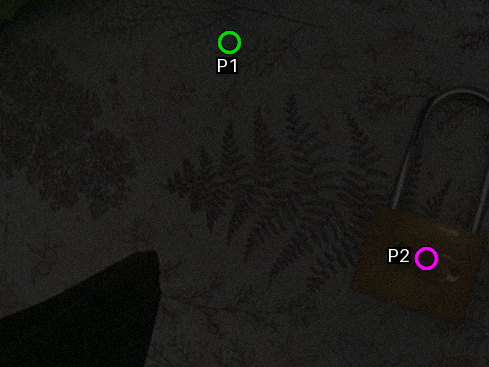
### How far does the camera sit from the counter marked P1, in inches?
13.3

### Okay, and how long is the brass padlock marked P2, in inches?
4.5

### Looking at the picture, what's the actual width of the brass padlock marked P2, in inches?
1.8

